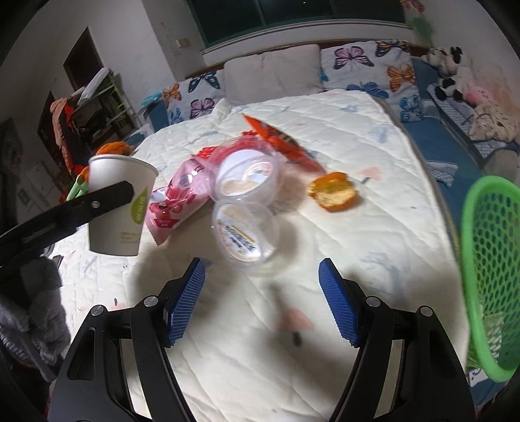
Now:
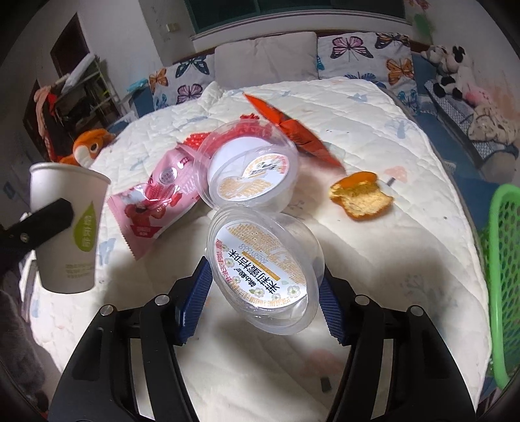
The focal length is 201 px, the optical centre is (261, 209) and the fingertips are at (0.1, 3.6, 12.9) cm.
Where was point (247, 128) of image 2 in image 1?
[246, 142]
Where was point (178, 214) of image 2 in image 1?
[192, 209]
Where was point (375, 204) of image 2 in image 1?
[344, 198]
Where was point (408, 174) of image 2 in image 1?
[382, 173]
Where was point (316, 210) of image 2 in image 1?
[299, 204]
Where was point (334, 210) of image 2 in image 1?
[312, 204]
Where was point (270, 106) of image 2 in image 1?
[264, 124]
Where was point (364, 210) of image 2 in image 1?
[333, 202]
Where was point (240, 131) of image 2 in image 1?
[241, 145]
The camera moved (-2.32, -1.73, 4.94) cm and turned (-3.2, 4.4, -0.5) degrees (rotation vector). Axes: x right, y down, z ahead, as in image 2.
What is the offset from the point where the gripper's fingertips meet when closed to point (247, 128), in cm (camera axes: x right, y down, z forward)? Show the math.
Same point in image 1: (246, 142)
Lens distortion: small
Without the rotation = (246, 142) rotated by (3.2, -4.4, 0.5) degrees = (231, 128)
Shift in x = 231 - 247 = -16 px
Pixels from centre = 231 - 261 = -30 px
Depth = (focal length × move right - pixels from centre × move ahead) / shift = (201 × (-2.32) - (-30) × 4.94) / (-16) = (-466.32 - (-148.2)) / (-16) = -318.12 / (-16) = 19.9 cm
Right of the camera ≈ -1.5 cm
Down from the camera ≈ -8.5 cm
Offset = (right, down, depth) - fingertips = (-1.5, -8.5, 19.9) - (0.1, 3.6, 12.9) = (-1.6, -12.1, 7.0) cm
Would closing now pinch that exact spot? no
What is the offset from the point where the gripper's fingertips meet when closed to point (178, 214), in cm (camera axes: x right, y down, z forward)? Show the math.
Same point in image 1: (192, 209)
Lens distortion: small
Without the rotation = (192, 209) rotated by (3.2, -4.4, 0.5) degrees = (174, 197)
Shift in y = 197 - 214 = -17 px
Pixels from centre = 197 - 209 = -12 px
Depth = (focal length × move down - pixels from centre × move ahead) / shift = (201 × (-1.73) - (-12) × 4.94) / (-17) = (-347.73 - (-59.28)) / (-17) = -288.45 / (-17) = 17.0 cm
Right of the camera ≈ -7.5 cm
Down from the camera ≈ 0.5 cm
Offset = (right, down, depth) - fingertips = (-7.5, 0.5, 17.0) - (0.1, 3.6, 12.9) = (-7.6, -3.1, 4.1) cm
Would closing now pinch that exact spot? no
